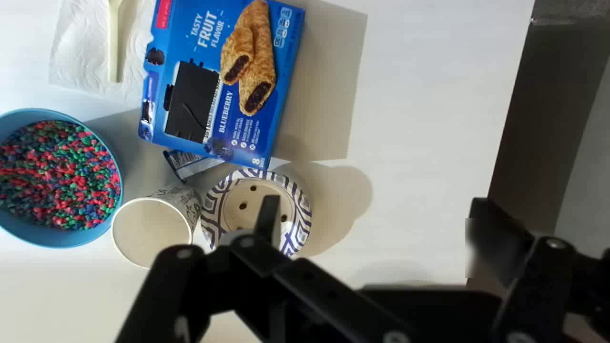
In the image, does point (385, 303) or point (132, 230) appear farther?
point (132, 230)

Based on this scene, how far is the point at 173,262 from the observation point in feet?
0.34

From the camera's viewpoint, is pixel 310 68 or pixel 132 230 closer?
pixel 132 230

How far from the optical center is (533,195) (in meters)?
0.71

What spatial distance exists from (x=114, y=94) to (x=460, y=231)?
1.729 ft

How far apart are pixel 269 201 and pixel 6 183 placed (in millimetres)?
459

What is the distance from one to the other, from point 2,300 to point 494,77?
2.587 feet

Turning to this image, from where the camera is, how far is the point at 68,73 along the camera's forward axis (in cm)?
44.2

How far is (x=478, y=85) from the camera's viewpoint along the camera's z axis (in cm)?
47.5

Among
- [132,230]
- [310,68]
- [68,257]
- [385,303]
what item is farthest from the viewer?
[68,257]

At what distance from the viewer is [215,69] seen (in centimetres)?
40.9

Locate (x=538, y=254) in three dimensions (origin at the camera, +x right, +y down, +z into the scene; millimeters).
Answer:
(71, 25, 108)

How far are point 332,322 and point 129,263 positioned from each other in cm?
53.7

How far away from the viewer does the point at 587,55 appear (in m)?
0.61

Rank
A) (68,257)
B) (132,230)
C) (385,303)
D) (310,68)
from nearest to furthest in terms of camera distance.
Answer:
(385,303) → (132,230) → (310,68) → (68,257)

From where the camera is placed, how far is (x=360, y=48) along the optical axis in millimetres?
456

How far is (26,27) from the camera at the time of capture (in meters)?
0.43

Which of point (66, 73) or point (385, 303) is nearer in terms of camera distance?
point (385, 303)

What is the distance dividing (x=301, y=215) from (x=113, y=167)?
9.84 inches

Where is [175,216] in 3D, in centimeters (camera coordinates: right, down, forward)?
(-17.9, 5.9, 47.4)

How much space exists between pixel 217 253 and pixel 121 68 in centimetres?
42.3

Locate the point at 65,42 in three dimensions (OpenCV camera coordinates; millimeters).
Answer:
(-300, -162, 433)

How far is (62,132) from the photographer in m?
0.44
